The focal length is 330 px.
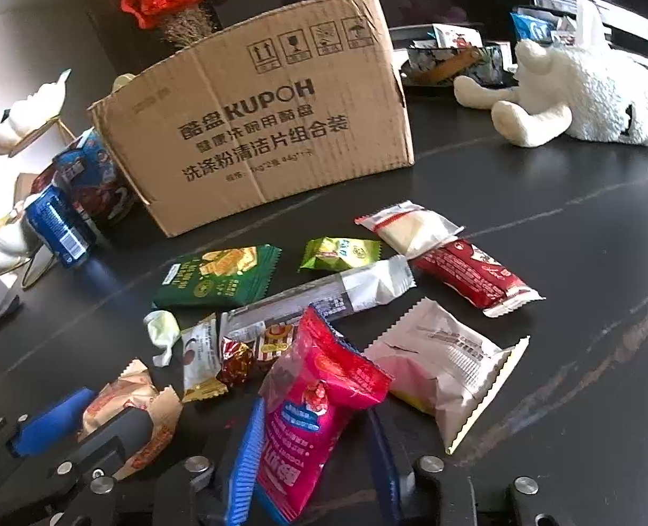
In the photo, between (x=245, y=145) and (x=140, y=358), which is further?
(x=245, y=145)

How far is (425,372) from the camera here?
0.108 m

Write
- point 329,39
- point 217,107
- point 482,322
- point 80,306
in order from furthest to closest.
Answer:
point 80,306, point 217,107, point 329,39, point 482,322

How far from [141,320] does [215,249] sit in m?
0.080

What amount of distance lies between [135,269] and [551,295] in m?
0.327

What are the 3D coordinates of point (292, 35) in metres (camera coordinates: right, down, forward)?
(-0.019, -0.156, 0.181)

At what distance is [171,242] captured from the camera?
0.937ft

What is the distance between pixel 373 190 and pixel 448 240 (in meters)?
0.092

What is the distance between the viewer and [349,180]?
27.1cm

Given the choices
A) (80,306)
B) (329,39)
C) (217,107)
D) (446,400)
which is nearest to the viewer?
(446,400)

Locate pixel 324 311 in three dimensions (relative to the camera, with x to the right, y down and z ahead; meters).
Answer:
(0.000, 0.023, 0.157)

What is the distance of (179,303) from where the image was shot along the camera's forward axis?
0.666 ft

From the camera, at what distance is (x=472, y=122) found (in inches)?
12.39

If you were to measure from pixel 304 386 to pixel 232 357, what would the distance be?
60 millimetres

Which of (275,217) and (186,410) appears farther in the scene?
(275,217)

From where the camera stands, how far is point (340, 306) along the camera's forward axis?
157 mm

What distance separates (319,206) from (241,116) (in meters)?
0.092

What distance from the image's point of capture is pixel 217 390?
0.482 feet

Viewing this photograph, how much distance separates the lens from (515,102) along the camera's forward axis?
12.35 inches

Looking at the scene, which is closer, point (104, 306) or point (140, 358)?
point (140, 358)

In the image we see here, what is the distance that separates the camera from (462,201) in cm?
21.3

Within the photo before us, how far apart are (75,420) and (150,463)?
4.8 cm

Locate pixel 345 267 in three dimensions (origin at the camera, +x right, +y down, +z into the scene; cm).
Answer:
(1.2, 0.2, 18.4)
